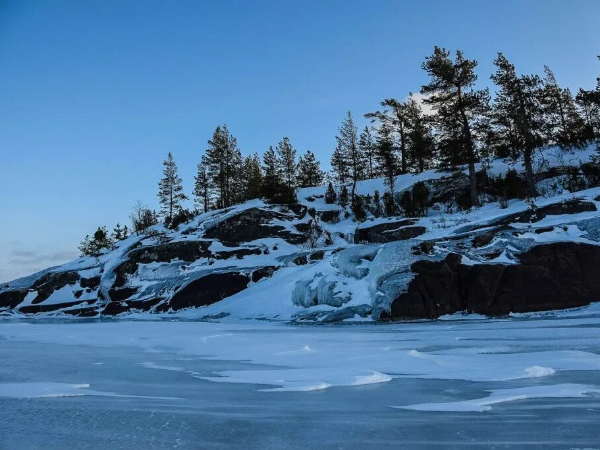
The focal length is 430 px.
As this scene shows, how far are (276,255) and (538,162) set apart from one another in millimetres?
16423

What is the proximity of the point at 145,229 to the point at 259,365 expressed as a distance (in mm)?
29768

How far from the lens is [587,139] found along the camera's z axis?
84.3ft

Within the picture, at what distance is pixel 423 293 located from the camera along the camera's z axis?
1113cm

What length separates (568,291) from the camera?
1066cm

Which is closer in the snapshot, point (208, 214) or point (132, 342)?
point (132, 342)

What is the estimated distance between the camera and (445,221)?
19.4 metres

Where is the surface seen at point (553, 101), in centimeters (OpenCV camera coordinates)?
(1366, -664, 2273)

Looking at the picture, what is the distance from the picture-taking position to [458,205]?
24.2m

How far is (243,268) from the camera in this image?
1917 cm

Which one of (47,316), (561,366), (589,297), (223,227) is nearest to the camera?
(561,366)

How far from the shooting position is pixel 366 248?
13549 mm

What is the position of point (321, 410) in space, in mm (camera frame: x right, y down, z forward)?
(145, 1229, 2845)

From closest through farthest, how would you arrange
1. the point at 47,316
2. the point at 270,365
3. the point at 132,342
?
1. the point at 270,365
2. the point at 132,342
3. the point at 47,316

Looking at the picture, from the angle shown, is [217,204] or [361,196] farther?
[217,204]

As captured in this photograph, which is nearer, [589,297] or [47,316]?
[589,297]

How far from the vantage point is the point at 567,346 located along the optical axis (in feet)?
17.0

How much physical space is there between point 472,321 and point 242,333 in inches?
208

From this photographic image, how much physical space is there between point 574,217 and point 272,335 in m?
10.6

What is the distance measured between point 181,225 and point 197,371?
2572 cm

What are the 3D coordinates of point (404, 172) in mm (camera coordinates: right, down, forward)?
(9117, -4559, 37297)

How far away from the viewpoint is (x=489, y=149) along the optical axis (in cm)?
2377

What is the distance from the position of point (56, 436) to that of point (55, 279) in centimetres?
2375
